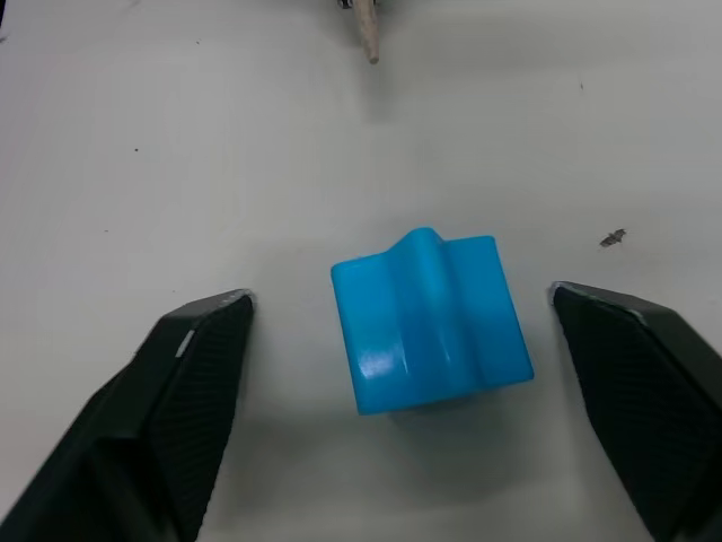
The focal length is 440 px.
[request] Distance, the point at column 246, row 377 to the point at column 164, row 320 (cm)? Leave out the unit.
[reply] 2.7
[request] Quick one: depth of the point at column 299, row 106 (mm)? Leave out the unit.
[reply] 120
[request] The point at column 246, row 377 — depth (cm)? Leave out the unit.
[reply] 9.6
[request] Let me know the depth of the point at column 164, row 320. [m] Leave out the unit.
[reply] 0.075
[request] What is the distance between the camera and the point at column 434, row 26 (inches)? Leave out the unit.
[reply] 5.1
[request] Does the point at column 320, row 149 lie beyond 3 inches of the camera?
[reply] yes
